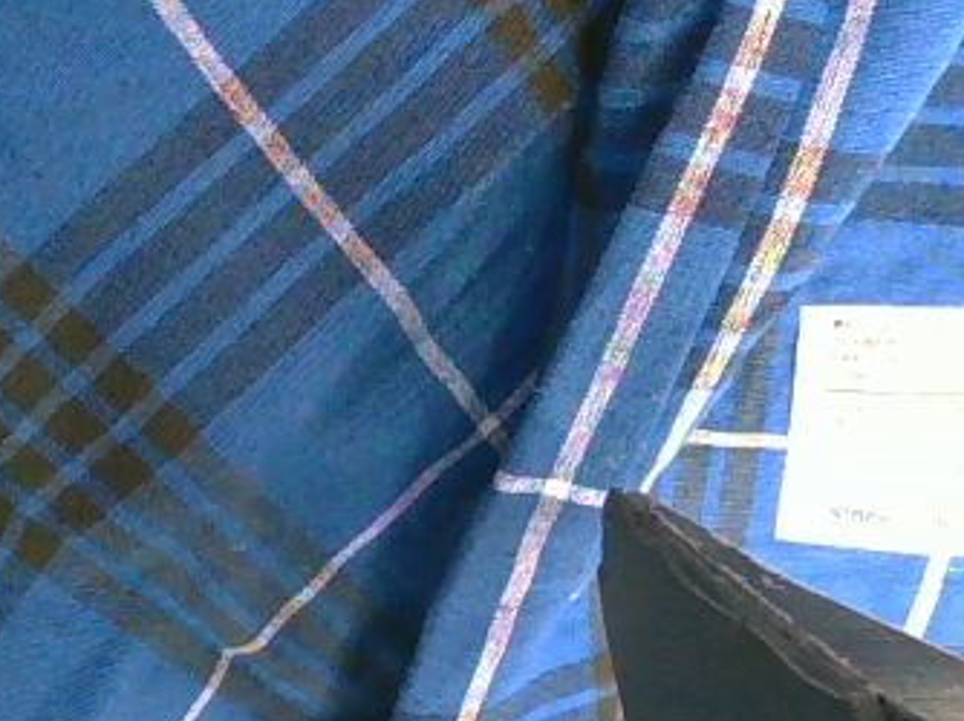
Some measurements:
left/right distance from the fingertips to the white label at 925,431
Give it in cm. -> 11.7 right
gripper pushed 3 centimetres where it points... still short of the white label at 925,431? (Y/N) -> Y
